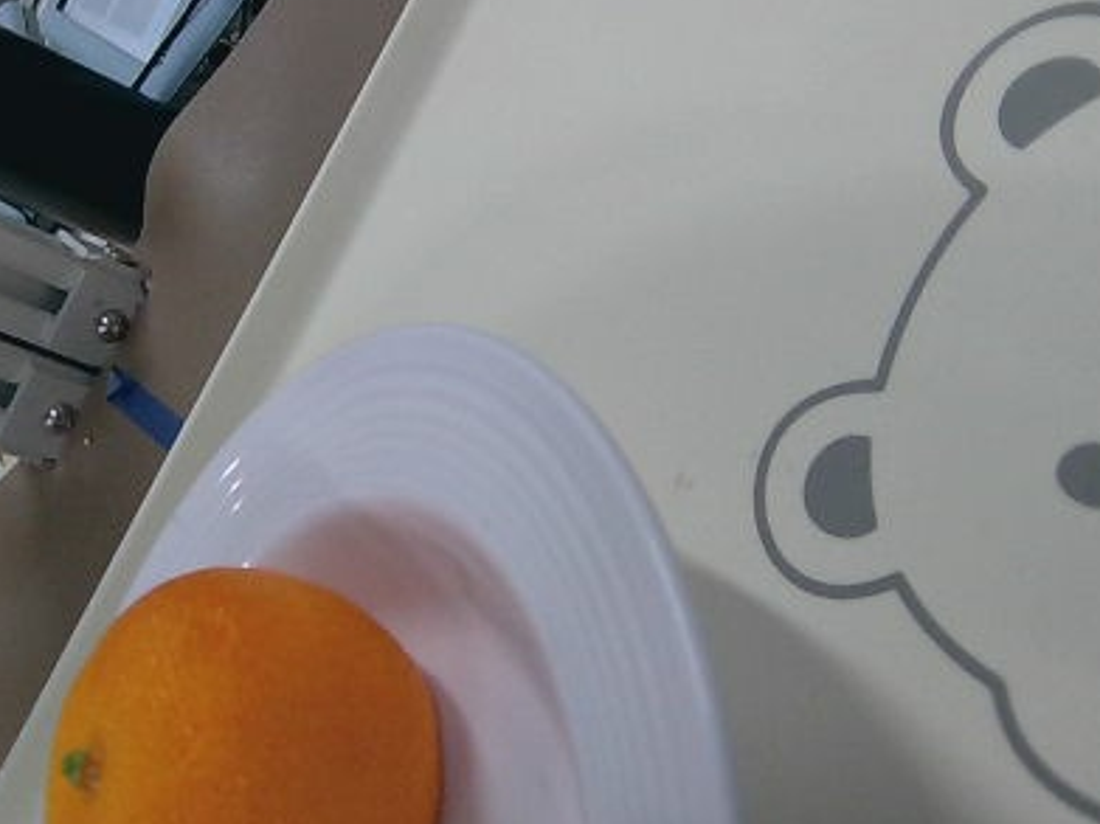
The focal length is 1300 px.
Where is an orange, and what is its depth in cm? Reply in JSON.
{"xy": [243, 786], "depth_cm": 16.4}
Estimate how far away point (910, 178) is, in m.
0.234
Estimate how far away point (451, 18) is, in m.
0.339
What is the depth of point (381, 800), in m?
0.171
